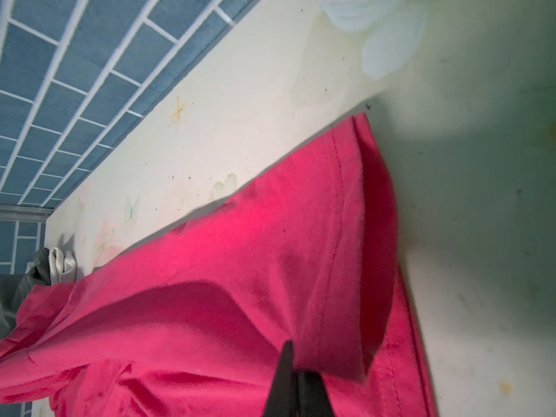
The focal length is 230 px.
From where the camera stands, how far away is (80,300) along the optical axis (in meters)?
0.34

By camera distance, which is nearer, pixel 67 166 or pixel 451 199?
pixel 451 199

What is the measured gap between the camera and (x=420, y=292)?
0.11 m

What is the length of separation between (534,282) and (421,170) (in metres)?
0.06

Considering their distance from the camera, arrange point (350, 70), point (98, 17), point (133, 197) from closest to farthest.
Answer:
point (350, 70) → point (98, 17) → point (133, 197)

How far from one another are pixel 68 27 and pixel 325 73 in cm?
29.1

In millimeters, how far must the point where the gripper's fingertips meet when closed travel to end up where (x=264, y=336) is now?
69

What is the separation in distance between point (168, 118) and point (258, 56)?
0.497ft

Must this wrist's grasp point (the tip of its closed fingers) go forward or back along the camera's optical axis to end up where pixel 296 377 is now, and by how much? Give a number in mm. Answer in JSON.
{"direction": "back", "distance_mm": 21}

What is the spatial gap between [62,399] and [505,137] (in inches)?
23.95

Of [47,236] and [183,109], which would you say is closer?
[183,109]

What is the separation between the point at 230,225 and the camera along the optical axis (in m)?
0.19

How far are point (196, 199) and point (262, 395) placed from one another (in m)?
0.17

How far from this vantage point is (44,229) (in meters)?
0.70

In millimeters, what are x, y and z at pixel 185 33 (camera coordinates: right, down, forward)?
(-107, -191, 288)

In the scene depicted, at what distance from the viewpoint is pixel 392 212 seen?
4.75 inches

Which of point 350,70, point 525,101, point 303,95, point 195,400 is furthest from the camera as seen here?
point 195,400

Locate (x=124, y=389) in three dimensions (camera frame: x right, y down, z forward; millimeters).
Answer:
(-166, 184, 259)

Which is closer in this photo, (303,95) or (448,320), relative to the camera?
(448,320)

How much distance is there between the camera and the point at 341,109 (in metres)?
0.15

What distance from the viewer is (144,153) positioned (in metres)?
0.33

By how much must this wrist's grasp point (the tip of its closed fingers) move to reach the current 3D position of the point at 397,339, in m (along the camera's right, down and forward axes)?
(0.056, 0.009, 0.022)

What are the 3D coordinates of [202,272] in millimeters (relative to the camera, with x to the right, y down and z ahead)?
(-65, 53, 209)

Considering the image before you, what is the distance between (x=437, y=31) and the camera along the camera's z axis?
0.402ft

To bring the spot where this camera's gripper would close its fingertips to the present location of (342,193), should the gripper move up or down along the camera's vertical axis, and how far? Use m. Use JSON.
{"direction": "up", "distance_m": 0.062}

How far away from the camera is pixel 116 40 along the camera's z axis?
0.29 m

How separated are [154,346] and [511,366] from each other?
232 mm
